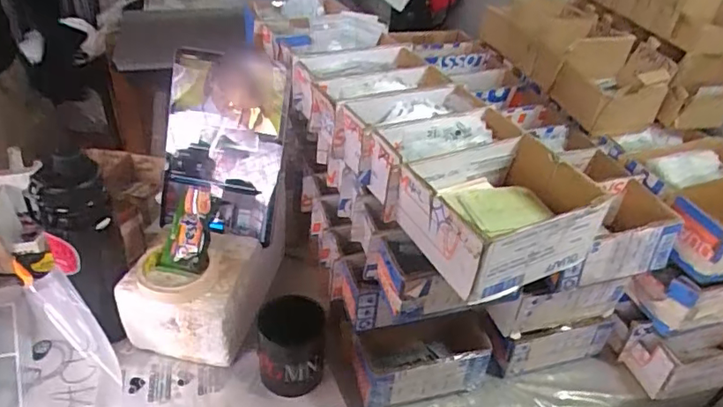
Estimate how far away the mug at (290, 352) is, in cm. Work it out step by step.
Endpoints: (292, 294), (292, 397)
Real span: about 12.5 cm
Apparent span = 397 - 294 = 103 px
Focal length: about 550 px
Distance from the camera = focal length * real span / apparent span = 550 * 12.5 / 103 = 66.7 cm
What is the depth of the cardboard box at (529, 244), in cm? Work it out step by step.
Endpoints: (414, 243), (609, 195)
Real span: about 20.0 cm
Apparent span = sqrt((609 - 414)^2 + (243 - 195)^2) = 201 px
Distance from the camera = focal length * real span / apparent span = 550 * 20.0 / 201 = 54.7 cm
